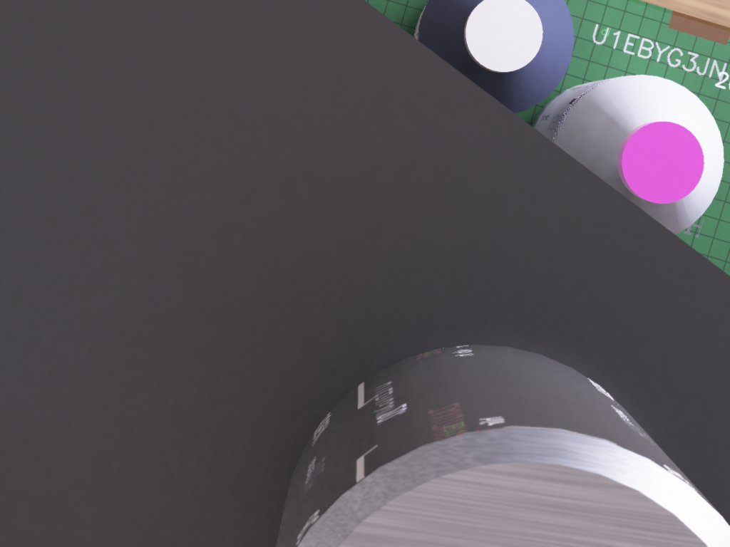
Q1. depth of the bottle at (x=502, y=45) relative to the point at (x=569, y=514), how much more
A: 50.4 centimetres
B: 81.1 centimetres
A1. A

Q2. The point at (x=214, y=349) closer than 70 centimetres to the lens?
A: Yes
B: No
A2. A

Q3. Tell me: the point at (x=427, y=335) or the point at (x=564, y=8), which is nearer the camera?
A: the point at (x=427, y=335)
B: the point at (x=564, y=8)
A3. A

